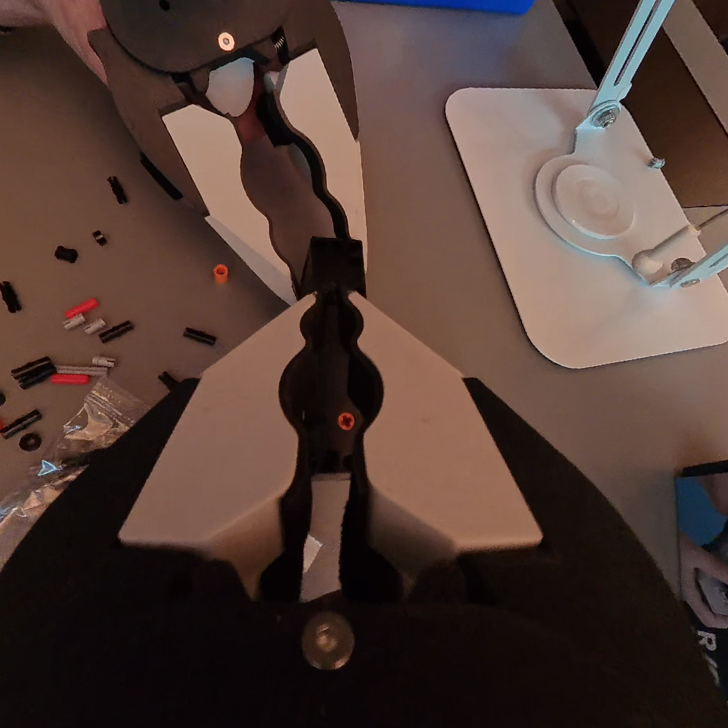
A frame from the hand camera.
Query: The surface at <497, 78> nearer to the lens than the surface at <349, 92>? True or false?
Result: false
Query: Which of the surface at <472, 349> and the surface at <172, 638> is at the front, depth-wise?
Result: the surface at <172, 638>
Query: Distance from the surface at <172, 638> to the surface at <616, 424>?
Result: 0.281 meters
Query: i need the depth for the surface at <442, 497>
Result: 0.072 meters
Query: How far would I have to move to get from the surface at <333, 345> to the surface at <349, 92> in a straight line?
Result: 0.111 meters
